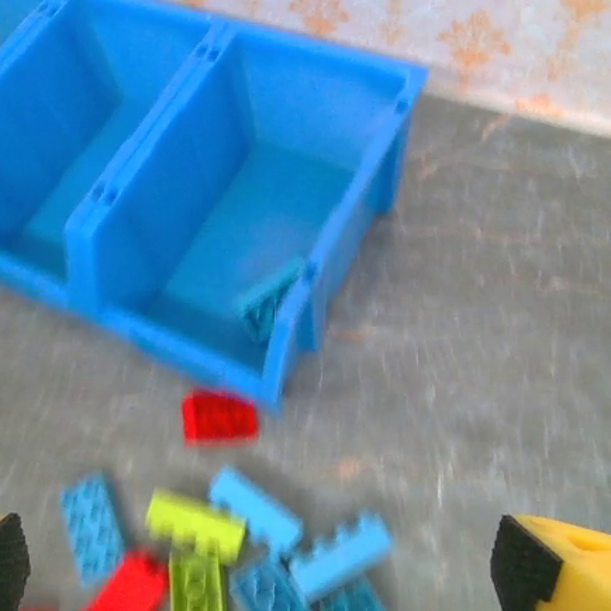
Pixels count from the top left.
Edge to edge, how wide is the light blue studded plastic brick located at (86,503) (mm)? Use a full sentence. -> The true width of the light blue studded plastic brick located at (86,503) is 34 mm.
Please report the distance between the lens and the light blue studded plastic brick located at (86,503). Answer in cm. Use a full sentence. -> The camera sees the light blue studded plastic brick located at (86,503) at a depth of 37.2 cm.
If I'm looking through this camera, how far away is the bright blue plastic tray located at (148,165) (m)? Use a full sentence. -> The distance between the lens and the bright blue plastic tray located at (148,165) is 0.369 m.
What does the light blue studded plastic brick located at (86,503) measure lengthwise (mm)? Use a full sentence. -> The length of the light blue studded plastic brick located at (86,503) is about 65 mm.
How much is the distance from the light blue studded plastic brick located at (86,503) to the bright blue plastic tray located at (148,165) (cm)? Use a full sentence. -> The distance from the light blue studded plastic brick located at (86,503) to the bright blue plastic tray located at (148,165) is 23.2 cm.
